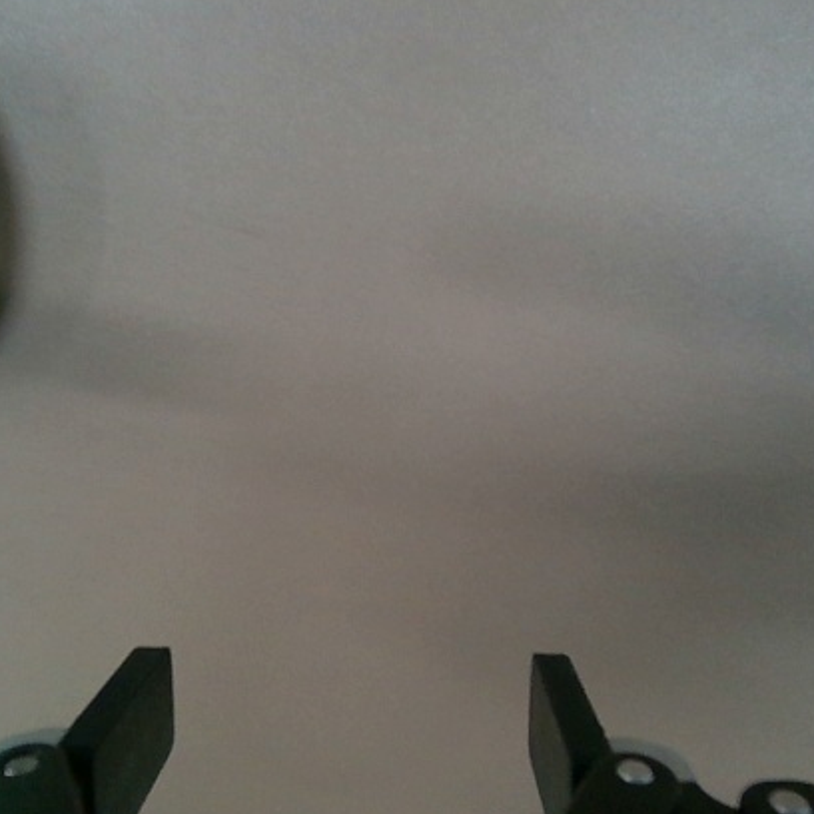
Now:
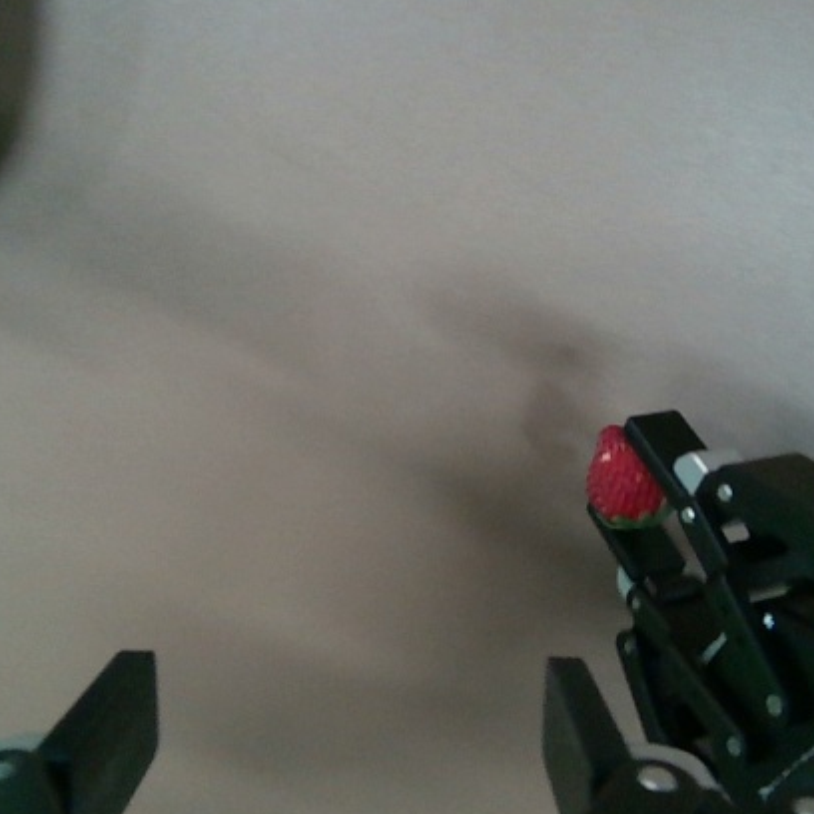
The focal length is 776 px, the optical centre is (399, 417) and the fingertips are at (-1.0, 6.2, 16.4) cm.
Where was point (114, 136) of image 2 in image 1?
[94, 254]
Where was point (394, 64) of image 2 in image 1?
[313, 130]
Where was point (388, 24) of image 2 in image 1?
[299, 99]
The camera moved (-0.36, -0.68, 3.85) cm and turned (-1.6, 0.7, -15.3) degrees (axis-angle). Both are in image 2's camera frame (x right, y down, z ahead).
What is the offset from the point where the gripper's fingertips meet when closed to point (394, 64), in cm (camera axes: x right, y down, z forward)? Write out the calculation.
Match in image 1: (313, 130)
Lens distortion: small
Corrected for the turn = (313, 130) rotated by (1.6, -0.7, 15.3) degrees = (385, 91)
Parallax in y = 91 - 64 = 27 px
Pixels from centre = 91 - 417 = -326 px
Depth = (focal length * move down - pixels from centre * move ahead) / parallax = (776 * (-0.68) - (-326) * 3.85) / 27 = (-527.68 - (-1255.1)) / 27 = 727.42 / 27 = 26.9 cm
Right of the camera = (x - centre x) * depth / focal length = (394 - 399) * 26.9 / 776 = -0.2 cm
Down from the camera = (y - centre y) * depth / focal length = (64 - 417) * 26.9 / 776 = -12.2 cm
From the fingertips = (right, down, depth) - fingertips = (-0.2, -12.2, 26.9) - (-1.0, 6.2, 16.4) = (0.8, -18.4, 10.5) cm
If I closed now, would that point be between the fingertips? no
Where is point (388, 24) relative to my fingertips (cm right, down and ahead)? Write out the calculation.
Match in image 1: (299, 99)
Lens distortion: small
Corrected for the turn = (299, 99) rotated by (1.6, -0.7, 15.3) degrees = (380, 57)
Parallax in y = 57 - 24 = 33 px
Pixels from centre = 57 - 417 = -360 px
Depth = (focal length * move down - pixels from centre * move ahead) / parallax = (776 * (-0.68) - (-360) * 3.85) / 33 = (-527.68 - (-1386)) / 33 = 858.32 / 33 = 26.0 cm
Right of the camera = (x - centre x) * depth / focal length = (388 - 399) * 26.0 / 776 = -0.4 cm
Down from the camera = (y - centre y) * depth / focal length = (24 - 417) * 26.0 / 776 = -13.2 cm
From the fingertips = (right, down, depth) - fingertips = (-0.4, -13.2, 26.0) - (-1.0, 6.2, 16.4) = (0.6, -19.4, 9.6) cm
If I closed now, would that point be between the fingertips? no
